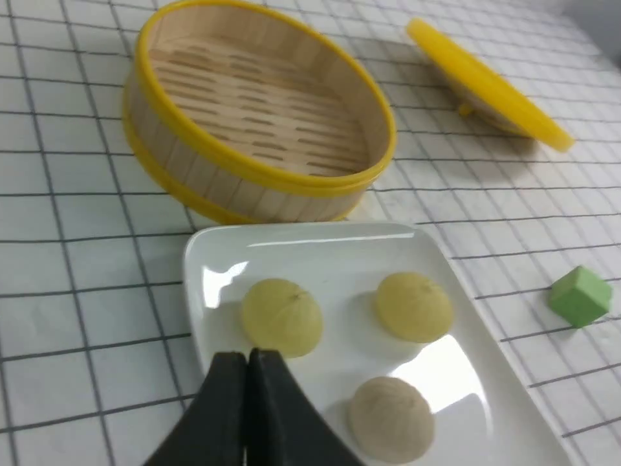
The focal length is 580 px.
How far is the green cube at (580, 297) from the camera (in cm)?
49.2
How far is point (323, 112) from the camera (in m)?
0.523
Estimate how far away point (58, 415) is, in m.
0.323
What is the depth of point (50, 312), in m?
0.357
